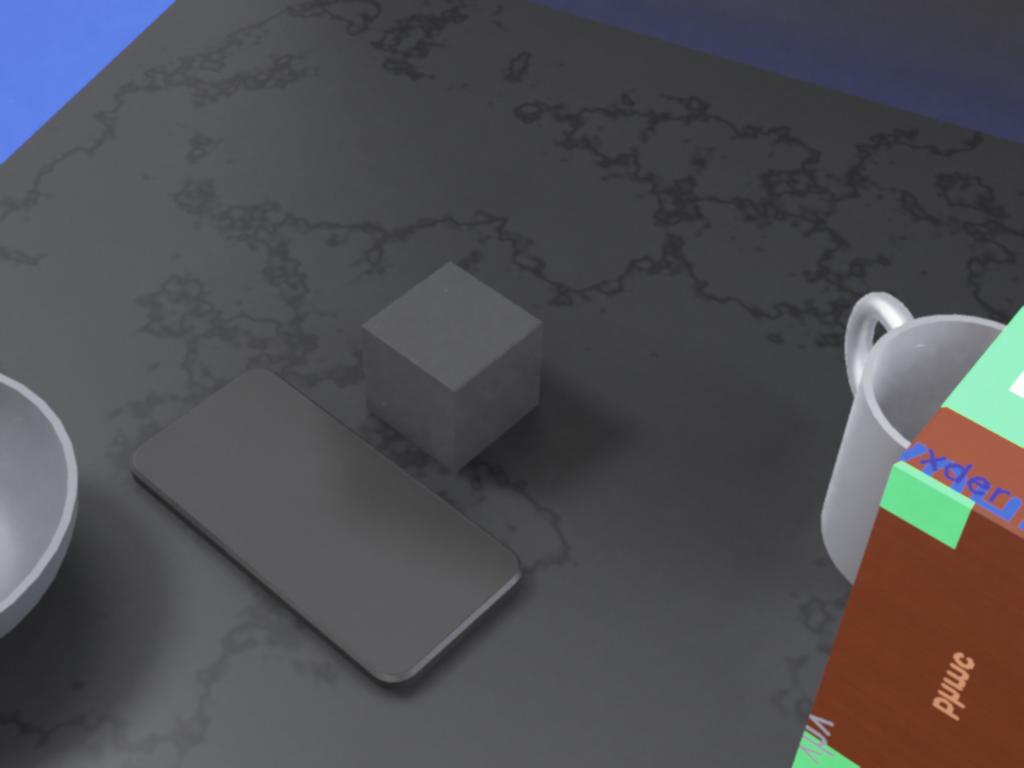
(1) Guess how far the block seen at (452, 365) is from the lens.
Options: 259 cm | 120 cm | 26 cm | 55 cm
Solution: 55 cm
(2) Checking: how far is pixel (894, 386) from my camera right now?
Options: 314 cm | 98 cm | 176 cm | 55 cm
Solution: 55 cm
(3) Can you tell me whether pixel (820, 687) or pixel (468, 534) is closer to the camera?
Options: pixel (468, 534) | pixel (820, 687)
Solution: pixel (820, 687)
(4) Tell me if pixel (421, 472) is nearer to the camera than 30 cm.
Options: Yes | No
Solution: No
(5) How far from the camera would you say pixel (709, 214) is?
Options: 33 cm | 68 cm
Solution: 68 cm
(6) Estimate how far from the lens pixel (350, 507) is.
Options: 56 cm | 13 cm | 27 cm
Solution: 56 cm
